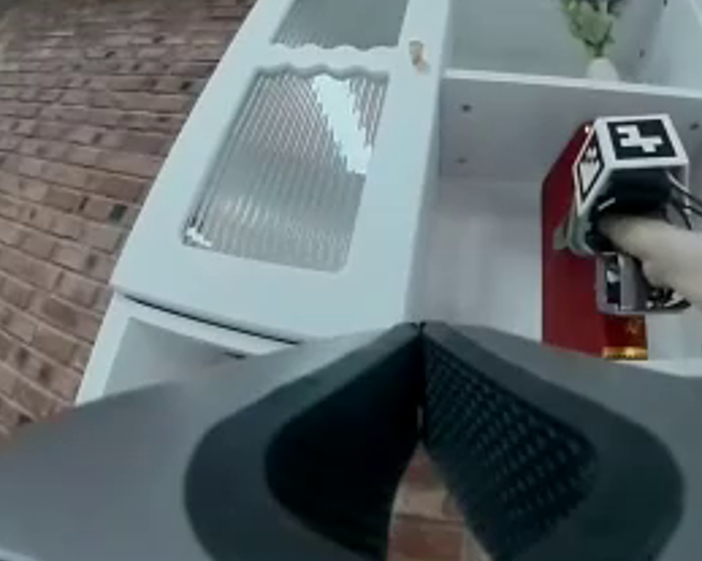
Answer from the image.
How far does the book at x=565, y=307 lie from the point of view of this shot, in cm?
49
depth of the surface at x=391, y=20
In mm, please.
457
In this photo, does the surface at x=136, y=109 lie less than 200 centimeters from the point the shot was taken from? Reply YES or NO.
YES
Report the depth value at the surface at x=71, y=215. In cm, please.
88
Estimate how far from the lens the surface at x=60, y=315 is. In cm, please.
81
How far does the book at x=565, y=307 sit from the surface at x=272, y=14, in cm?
57
